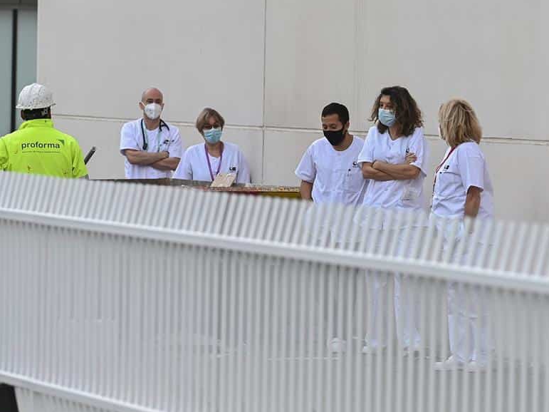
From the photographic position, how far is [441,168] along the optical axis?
18.7 m

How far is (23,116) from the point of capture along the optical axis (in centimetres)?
1926

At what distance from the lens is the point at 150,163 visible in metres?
25.9

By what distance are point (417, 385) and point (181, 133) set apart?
18440mm

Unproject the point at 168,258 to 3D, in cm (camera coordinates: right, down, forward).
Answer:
(-47, 23, 1278)

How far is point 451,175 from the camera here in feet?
61.0

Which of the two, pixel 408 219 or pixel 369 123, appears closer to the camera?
pixel 408 219

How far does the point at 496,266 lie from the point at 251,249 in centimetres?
201

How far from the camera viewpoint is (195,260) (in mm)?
12522

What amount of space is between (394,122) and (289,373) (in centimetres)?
839

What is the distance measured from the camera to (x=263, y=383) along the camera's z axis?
11993 millimetres

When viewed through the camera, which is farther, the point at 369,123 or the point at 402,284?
the point at 369,123

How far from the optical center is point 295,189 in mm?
23610

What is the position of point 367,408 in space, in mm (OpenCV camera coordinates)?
(355, 773, 11088)

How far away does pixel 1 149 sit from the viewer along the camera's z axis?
19.2m

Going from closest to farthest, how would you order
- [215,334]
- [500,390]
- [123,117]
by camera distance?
[500,390], [215,334], [123,117]

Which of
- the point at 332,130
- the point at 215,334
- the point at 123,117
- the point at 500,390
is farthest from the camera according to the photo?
the point at 123,117

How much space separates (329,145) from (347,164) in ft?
1.20

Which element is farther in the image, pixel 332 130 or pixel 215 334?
pixel 332 130

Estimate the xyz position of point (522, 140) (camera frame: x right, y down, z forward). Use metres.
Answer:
(1.83, -0.49, 21.41)

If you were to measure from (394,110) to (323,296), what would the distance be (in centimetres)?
855

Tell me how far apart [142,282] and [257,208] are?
4.58ft

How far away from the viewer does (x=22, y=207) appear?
1443 cm
